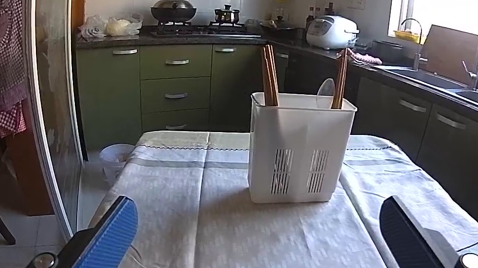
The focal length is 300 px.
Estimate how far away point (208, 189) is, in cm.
45.8
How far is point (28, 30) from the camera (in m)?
0.633
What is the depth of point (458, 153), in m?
0.873
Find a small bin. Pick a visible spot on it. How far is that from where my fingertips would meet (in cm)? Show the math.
Where the fingertips would meet: at (257, 195), depth ≈ 13.1 cm
Small bin: at (298, 140), depth ≈ 39.9 cm
Forward = object depth − fingertip depth = 39.9 − 13.1 = 26.8 cm
Right of the fingertips ≈ 5.6 cm
Down from the fingertips ≈ -0.5 cm
Straight-line distance = √(forward² + right² + down²) = √(26.8² + 5.6² + (-0.5)²) = 27.4 cm
